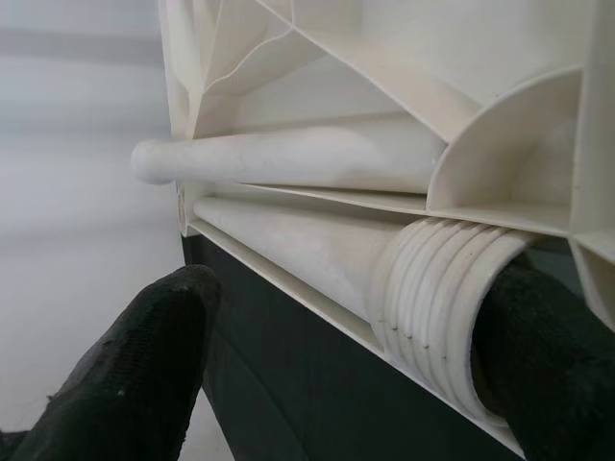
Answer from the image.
how about the point at x=93, y=358, is it farther than 15 cm from the camera
Nope
How far away from the viewer does the point at x=179, y=325 sit? Answer in a sentence.
The camera sees the point at x=179, y=325 at a depth of 7.6 cm.
From the camera, how far is the point at x=194, y=362? Answer in a sentence.
The distance from the camera to the point at x=194, y=362 is 8.2 cm.
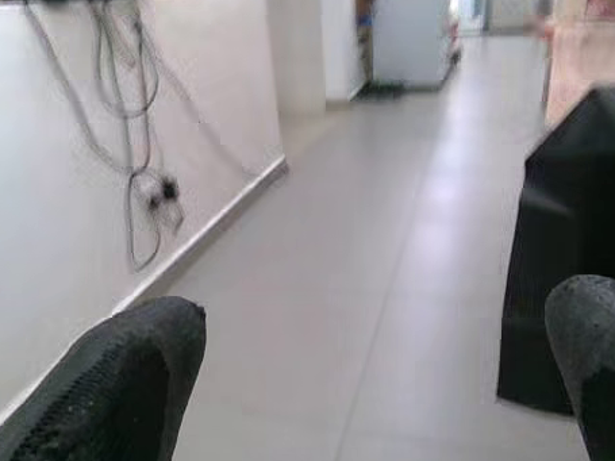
how about the point at x=600, y=122, is it farther than 100 cm from the camera
Nope
How far away from the viewer does the point at x=338, y=460 sit? Answer in a sentence.
The camera sees the point at x=338, y=460 at a depth of 98.4 cm.
From the camera, how far is the point at x=575, y=47? Answer in a sentence.
The distance from the camera to the point at x=575, y=47 is 115.0 cm.
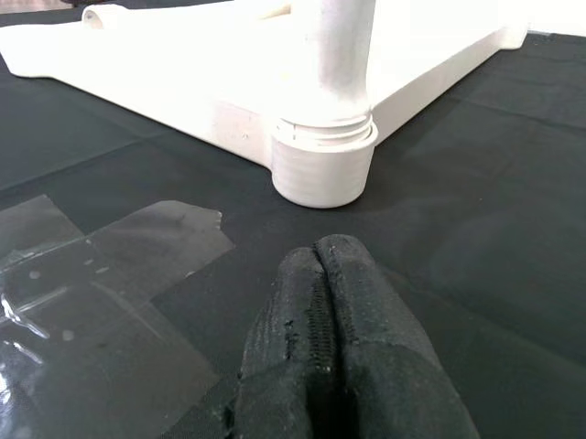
how about the point at x=400, y=194, is it farther than 9 cm from the camera
Yep
How far away from the viewer does the point at x=52, y=86 sit? Answer in a sentence.
The camera sees the point at x=52, y=86 at a depth of 29.7 cm.
From the camera, how far is the point at x=491, y=187? Answer in a sentence.
The distance from the camera to the point at x=491, y=187 is 20.0 cm.
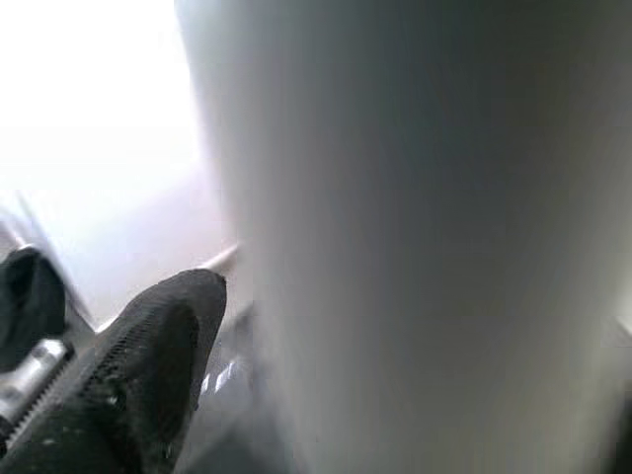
how about the point at x=591, y=63, is it farther than 5 cm from the camera
Yep
How far away from the viewer does the point at x=528, y=90 sit? Answer in a sentence.
The camera sees the point at x=528, y=90 at a depth of 13.6 cm.
From the camera, how far is the point at x=90, y=395? Answer in a sentence.
The distance from the camera to the point at x=90, y=395 is 6.0 cm.
